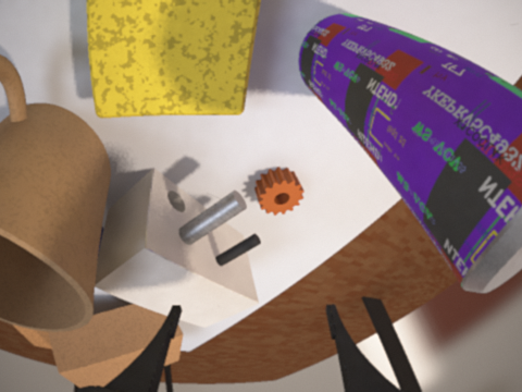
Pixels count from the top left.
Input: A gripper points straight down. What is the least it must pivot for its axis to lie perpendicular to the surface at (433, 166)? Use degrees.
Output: 90 deg
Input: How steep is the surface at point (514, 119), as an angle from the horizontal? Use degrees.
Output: 90 deg
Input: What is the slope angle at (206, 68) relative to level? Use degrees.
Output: 0 deg
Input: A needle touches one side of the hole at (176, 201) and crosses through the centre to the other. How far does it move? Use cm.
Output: 1.6 centimetres
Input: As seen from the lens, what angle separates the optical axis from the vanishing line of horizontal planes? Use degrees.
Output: 46 deg
